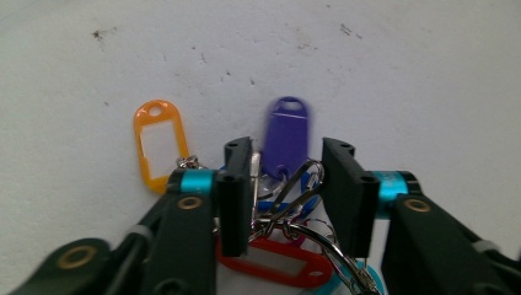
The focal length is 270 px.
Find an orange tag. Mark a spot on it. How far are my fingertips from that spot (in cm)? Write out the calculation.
Where the fingertips would meet: at (283, 165), depth ≈ 11.4 cm
Orange tag: at (157, 125), depth ≈ 13.1 cm
Ahead = object depth - fingertip depth = 13.1 - 11.4 = 1.7 cm
Right of the fingertips ≈ -6.0 cm
Down from the fingertips ≈ -1.8 cm
Total distance = sqrt(ahead^2 + right^2 + down^2) = sqrt(1.7^2 + (-6.0)^2 + (-1.8)^2) = 6.5 cm
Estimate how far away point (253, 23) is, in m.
0.162
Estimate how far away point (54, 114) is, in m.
0.128
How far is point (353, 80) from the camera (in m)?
0.157
